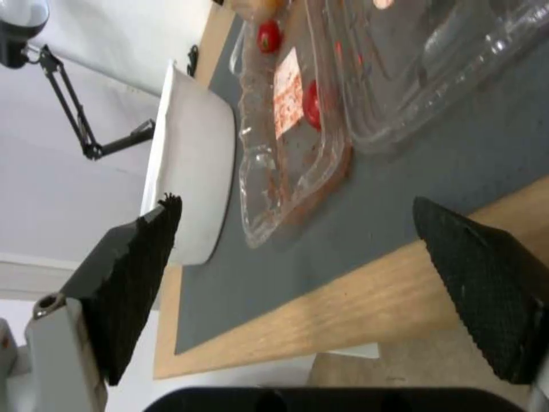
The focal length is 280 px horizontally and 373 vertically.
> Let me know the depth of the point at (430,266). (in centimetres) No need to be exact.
12 centimetres
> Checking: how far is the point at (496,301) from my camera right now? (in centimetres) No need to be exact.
8 centimetres
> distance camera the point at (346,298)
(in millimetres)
164 millimetres
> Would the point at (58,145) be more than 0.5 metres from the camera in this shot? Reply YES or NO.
YES
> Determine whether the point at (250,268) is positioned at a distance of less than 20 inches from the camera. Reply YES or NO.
YES
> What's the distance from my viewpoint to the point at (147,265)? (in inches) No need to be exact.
4 inches
